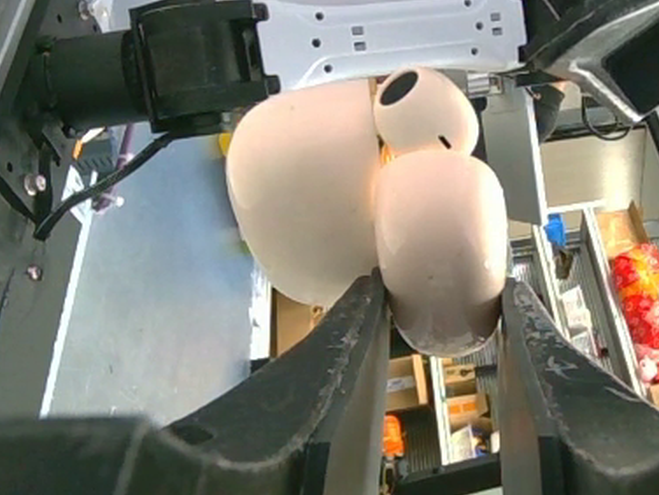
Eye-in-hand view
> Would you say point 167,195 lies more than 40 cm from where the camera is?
yes
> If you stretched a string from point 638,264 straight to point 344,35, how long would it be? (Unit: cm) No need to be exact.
394 cm
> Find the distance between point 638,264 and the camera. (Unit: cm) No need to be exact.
404 cm
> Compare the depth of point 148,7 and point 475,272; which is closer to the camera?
point 475,272
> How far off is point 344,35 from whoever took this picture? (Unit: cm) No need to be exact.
50 cm
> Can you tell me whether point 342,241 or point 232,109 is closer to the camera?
point 342,241
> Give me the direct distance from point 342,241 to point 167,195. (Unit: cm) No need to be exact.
62 cm
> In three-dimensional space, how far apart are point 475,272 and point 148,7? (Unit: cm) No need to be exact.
42 cm
